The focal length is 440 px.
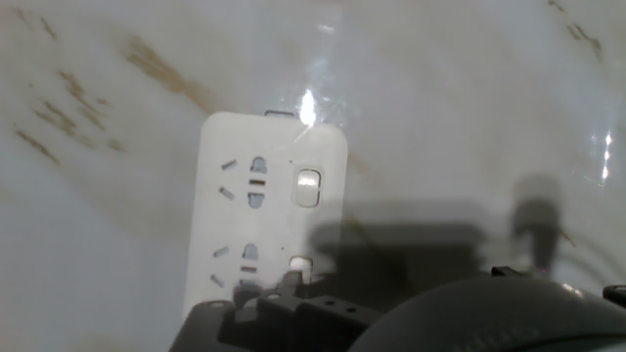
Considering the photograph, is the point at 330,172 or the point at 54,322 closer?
the point at 330,172

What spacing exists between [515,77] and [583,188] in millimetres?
73

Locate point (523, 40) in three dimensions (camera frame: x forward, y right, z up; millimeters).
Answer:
(248, 114, 77)

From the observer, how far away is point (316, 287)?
0.219 metres

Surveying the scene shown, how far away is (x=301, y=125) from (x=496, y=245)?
0.129m

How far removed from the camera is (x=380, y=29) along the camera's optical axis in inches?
9.71

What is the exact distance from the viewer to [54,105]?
0.799 feet

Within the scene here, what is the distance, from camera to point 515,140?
248 millimetres

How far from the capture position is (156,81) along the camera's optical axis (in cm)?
24.5

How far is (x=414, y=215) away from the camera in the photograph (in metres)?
0.247

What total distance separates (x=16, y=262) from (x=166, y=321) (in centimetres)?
8.8

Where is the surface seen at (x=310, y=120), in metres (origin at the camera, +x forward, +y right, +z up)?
(0.246, -0.005, 0.032)

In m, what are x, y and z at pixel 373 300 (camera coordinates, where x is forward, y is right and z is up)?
(0.247, 0.030, -0.068)

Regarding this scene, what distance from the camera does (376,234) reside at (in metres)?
0.247

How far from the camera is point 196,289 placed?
0.712ft

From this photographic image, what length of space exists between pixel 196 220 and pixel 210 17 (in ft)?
0.371

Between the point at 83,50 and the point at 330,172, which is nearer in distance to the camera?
the point at 330,172

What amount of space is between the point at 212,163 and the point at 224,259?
4.7 cm

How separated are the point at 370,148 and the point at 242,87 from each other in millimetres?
79

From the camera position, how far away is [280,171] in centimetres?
21.7
